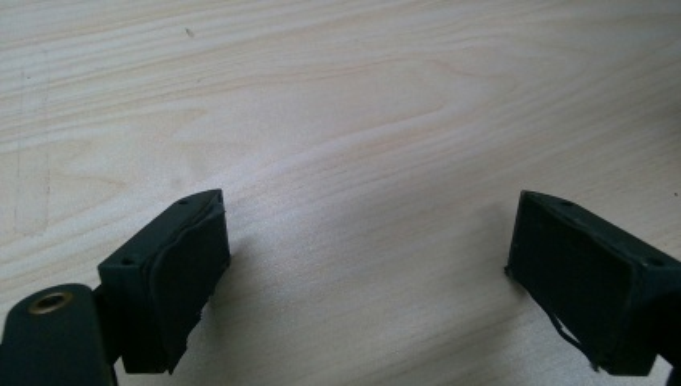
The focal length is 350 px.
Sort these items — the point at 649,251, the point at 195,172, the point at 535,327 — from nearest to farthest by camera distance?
the point at 649,251 → the point at 535,327 → the point at 195,172

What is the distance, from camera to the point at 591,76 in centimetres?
14.2

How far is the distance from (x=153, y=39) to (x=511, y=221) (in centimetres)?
16.3

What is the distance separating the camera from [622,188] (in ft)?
0.401

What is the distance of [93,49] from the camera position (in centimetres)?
15.0

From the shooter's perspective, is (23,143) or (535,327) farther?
(23,143)

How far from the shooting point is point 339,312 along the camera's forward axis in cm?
10.5

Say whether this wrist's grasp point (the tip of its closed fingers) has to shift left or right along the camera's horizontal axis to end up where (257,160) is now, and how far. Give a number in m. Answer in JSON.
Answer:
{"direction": "left", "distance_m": 0.039}

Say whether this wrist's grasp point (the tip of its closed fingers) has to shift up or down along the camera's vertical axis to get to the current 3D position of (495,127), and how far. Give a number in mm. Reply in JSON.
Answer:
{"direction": "up", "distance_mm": 32}

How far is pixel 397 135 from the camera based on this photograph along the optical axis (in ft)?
0.427

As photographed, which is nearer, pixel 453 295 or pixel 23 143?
pixel 453 295

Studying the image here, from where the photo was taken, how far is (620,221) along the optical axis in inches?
4.63

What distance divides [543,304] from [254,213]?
87 millimetres

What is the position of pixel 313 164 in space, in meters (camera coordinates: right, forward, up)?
(-0.010, 0.125, 0.010)

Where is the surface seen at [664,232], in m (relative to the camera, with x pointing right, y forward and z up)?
(0.108, 0.116, -0.013)

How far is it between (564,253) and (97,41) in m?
0.191

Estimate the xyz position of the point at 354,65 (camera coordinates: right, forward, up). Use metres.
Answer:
(0.006, 0.145, 0.053)

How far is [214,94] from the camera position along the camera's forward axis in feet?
0.455

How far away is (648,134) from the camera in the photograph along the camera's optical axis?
131 millimetres

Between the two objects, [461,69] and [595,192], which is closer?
[595,192]

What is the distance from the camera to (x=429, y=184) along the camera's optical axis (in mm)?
123

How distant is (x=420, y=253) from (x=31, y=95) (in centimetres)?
16.2

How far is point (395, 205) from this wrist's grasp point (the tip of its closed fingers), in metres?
0.012

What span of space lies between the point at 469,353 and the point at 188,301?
0.255 feet

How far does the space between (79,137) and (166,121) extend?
32 millimetres

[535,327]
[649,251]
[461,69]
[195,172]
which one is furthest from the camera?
[461,69]

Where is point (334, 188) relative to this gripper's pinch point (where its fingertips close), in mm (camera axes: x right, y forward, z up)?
(-12, 8, 9)
